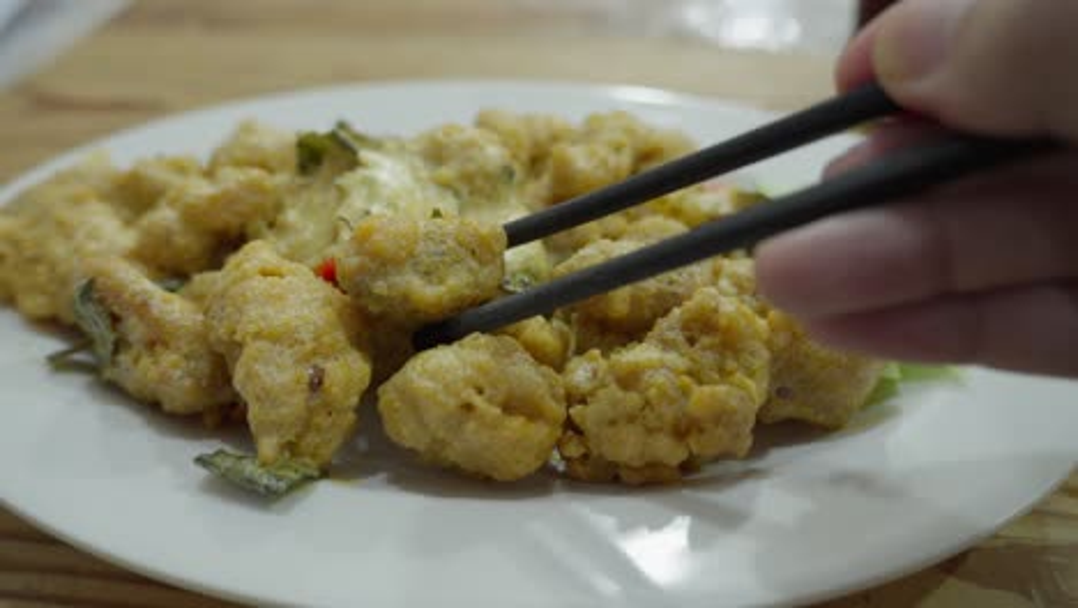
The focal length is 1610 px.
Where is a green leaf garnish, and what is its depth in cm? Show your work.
Location: (259, 473)
Edge pixels: (196, 461), (321, 475)
Size in pixels = √((321 − 196)² + (475 − 461)²) = 126 px
Real size ≈ 2.8 cm
Distance = focal length × real size ÷ size in pixels = 1610 × 2.8 ÷ 126 = 35.8 cm
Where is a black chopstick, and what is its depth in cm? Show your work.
Location: (749, 229)
Edge pixels: (413, 339), (1044, 141)
Size in pixels = √((1044 − 413)² + (339 − 141)²) = 661 px
Real size ≈ 12.4 cm
Distance = focal length × real size ÷ size in pixels = 1610 × 12.4 ÷ 661 = 30.2 cm
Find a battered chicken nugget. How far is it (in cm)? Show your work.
Location: (289, 353)
Edge pixels: (249, 245), (328, 461)
Size in pixels = √((328 − 249)² + (461 − 245)²) = 230 px
Real size ≈ 5.3 cm
Distance = focal length × real size ÷ size in pixels = 1610 × 5.3 ÷ 230 = 37.1 cm
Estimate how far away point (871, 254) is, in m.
0.293
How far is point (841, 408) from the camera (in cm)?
38.3
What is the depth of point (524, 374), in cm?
36.7
